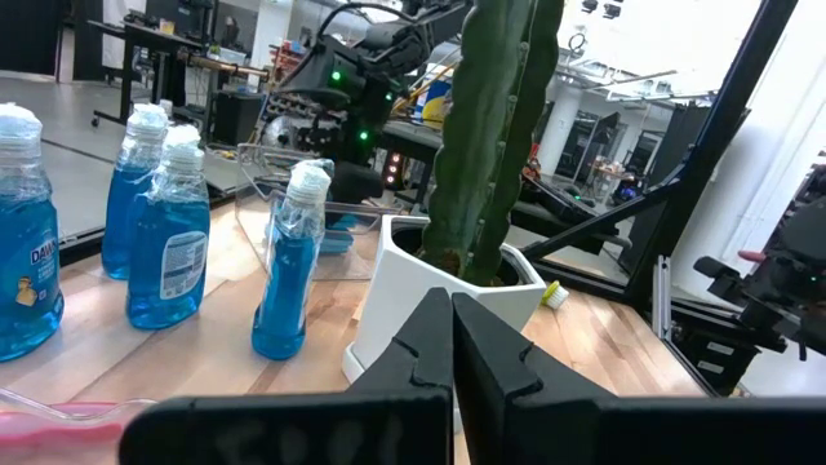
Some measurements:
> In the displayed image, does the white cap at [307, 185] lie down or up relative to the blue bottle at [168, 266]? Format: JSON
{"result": "up"}
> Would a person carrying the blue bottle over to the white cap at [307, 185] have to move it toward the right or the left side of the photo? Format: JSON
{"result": "right"}
